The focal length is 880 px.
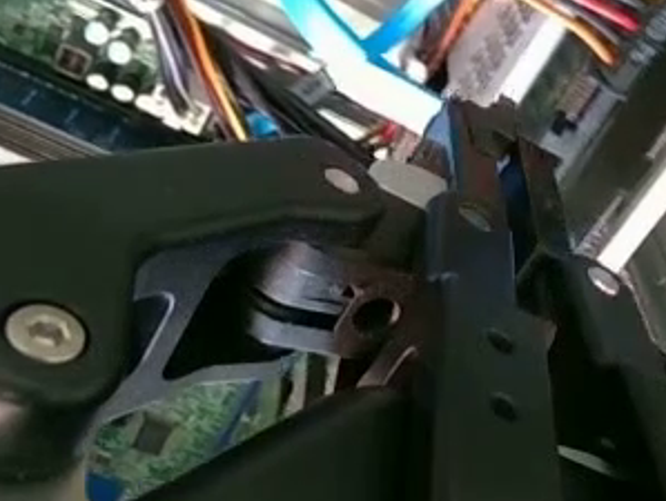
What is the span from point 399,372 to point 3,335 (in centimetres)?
4.1

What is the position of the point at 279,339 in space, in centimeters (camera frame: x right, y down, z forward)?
(-0.6, 1.1, 11.1)

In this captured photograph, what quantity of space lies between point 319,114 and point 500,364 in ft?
0.668

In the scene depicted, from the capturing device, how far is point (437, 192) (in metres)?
0.126

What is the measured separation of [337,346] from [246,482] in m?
0.041

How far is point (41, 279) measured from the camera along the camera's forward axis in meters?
0.077

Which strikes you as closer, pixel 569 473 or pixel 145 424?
pixel 569 473

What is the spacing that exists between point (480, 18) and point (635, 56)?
0.074 metres

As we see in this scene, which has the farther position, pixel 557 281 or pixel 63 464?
pixel 557 281

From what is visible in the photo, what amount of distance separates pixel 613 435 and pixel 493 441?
0.078 ft

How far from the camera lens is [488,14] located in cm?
22.5

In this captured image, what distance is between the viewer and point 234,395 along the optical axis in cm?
40.7

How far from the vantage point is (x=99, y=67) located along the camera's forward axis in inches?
12.60

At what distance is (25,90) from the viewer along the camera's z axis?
314mm

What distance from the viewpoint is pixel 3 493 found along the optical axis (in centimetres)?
7.1

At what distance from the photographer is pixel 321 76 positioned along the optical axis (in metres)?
0.281

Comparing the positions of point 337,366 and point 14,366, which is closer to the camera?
point 14,366

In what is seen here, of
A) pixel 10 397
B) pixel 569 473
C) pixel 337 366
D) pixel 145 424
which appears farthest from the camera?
pixel 145 424

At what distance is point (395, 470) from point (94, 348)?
0.029m

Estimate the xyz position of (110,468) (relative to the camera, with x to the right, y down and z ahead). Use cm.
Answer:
(-10.5, 10.4, 43.5)

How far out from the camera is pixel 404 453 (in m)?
0.082

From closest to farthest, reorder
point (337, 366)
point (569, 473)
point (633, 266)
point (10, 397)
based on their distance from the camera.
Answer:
point (10, 397)
point (569, 473)
point (337, 366)
point (633, 266)

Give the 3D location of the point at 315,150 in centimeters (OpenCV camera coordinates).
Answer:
(-0.2, -1.3, 11.7)
